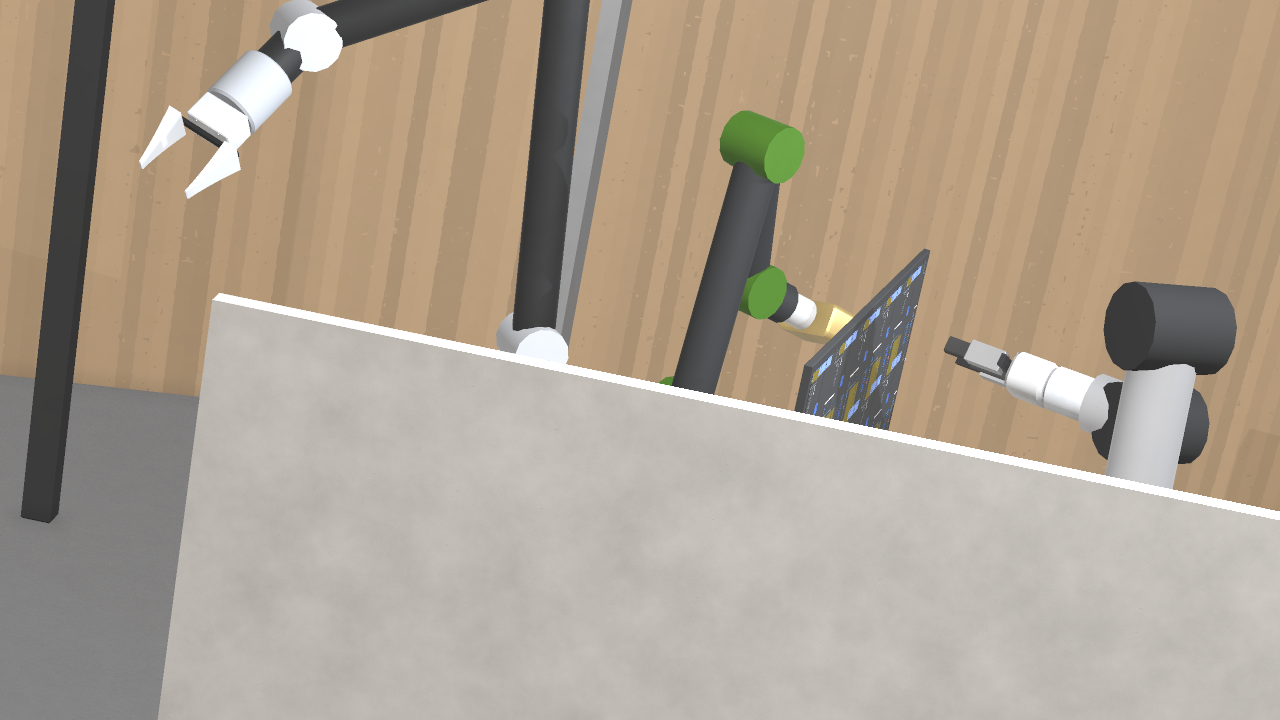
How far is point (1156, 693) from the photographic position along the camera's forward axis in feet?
5.784

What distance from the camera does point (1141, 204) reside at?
5.742 metres

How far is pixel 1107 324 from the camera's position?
224.3cm

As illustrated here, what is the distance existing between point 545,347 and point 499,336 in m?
0.078

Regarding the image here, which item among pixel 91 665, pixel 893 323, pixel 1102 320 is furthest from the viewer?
pixel 1102 320

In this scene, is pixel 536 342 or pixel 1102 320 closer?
pixel 536 342

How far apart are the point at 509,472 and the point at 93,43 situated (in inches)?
111.42

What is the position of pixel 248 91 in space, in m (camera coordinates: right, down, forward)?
(-0.469, -0.321, 2.661)

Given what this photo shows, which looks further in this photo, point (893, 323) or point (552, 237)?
point (552, 237)

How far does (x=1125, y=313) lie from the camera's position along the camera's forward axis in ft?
7.268

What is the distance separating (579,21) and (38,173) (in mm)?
2847

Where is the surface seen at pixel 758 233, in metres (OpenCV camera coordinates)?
(0.143, -0.152, 2.679)

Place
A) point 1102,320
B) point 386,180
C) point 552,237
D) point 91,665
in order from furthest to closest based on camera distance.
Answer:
1. point 1102,320
2. point 386,180
3. point 91,665
4. point 552,237

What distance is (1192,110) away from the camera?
5.677m

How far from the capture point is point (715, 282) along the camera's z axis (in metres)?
2.683

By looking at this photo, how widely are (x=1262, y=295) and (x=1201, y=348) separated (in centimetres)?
386.0

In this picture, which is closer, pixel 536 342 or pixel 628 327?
pixel 536 342

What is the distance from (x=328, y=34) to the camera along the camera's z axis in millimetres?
2715

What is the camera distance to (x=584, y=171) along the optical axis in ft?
13.963

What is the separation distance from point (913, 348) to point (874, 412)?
3389 mm

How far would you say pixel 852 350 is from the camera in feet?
7.126

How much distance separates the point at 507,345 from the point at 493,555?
3.620 ft

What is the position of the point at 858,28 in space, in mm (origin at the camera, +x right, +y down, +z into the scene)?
(536, -813, 5454)
